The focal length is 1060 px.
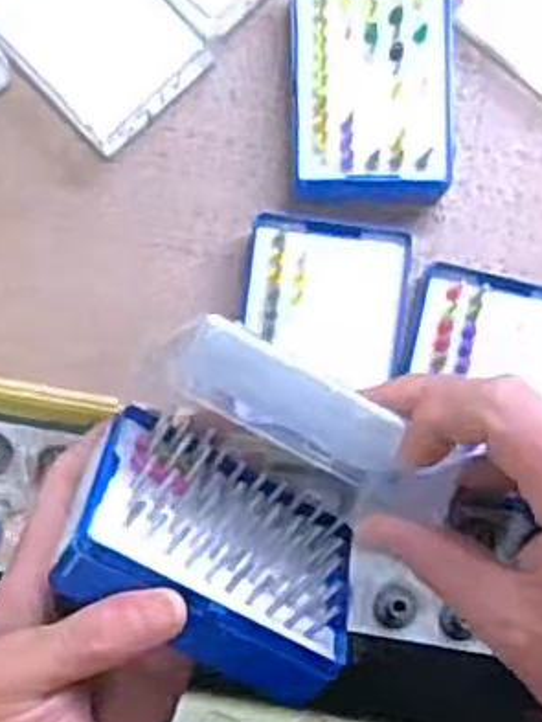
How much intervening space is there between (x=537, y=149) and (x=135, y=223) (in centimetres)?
21.3

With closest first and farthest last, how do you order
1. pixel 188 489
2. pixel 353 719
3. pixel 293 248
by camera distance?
1. pixel 188 489
2. pixel 293 248
3. pixel 353 719

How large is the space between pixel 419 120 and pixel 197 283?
135 mm

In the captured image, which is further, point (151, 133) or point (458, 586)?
point (151, 133)

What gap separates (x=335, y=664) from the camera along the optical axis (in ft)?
1.202

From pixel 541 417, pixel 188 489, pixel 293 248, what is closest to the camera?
pixel 541 417

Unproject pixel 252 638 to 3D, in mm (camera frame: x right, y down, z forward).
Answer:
(-6, 96, 358)

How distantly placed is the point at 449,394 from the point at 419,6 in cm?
28.5

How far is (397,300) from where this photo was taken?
1.753 feet

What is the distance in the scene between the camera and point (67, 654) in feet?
1.126

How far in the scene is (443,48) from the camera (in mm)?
550

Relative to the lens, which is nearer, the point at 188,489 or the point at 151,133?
the point at 188,489

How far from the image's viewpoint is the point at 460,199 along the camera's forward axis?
56.7cm

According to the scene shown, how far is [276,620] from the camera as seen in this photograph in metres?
0.371

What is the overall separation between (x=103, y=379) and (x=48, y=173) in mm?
109

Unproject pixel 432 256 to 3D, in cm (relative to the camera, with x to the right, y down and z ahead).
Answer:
(8.3, -5.3, 56.1)

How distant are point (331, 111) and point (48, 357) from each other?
18.5 centimetres

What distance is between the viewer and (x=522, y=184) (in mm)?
571

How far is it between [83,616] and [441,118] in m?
0.317

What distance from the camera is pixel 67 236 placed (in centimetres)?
54.9

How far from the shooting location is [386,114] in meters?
0.542

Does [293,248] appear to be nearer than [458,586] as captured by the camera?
No

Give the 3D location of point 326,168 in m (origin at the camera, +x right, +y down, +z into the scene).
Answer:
(0.027, -0.093, 0.537)
